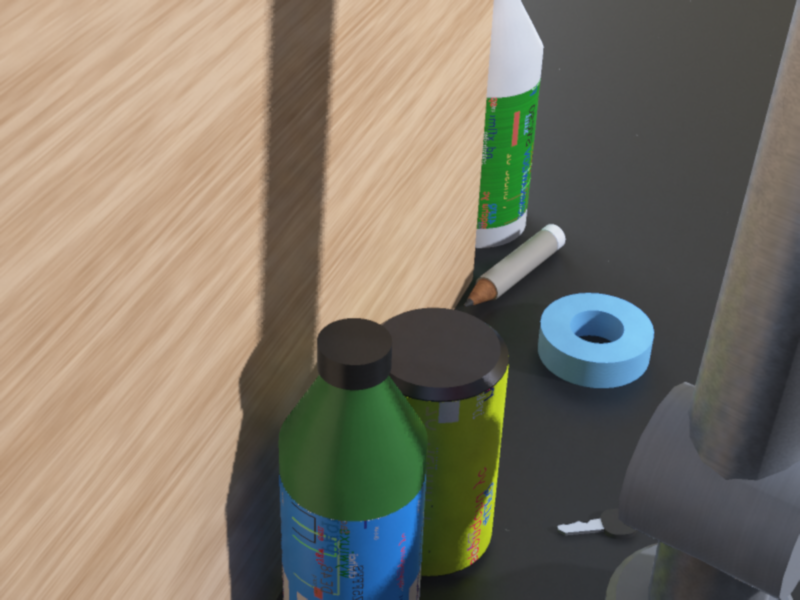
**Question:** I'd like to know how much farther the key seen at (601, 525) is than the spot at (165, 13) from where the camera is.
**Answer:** 0.284 meters

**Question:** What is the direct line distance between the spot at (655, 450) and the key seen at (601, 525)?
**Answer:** 0.153 meters

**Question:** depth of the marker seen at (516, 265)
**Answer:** 0.860 meters

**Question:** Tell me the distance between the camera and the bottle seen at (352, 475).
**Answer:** 0.549 meters

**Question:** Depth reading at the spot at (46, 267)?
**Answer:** 0.388 meters

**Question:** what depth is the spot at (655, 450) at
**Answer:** 0.557 meters

